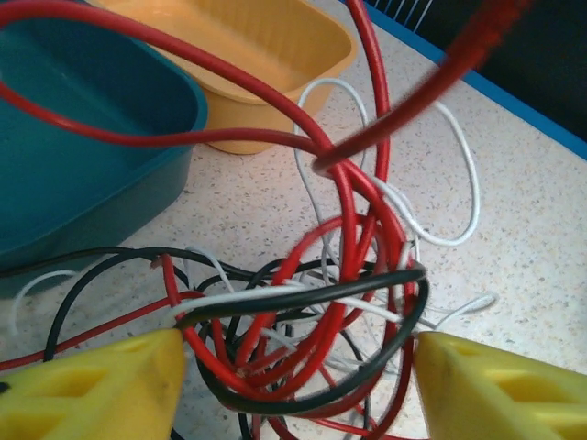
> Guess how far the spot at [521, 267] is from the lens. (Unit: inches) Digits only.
11.2
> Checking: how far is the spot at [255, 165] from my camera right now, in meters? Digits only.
0.276
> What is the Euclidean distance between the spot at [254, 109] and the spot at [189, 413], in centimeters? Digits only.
17.5
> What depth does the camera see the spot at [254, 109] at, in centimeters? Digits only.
22.7
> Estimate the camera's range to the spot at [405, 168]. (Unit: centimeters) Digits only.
32.2
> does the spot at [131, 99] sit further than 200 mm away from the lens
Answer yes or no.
Yes
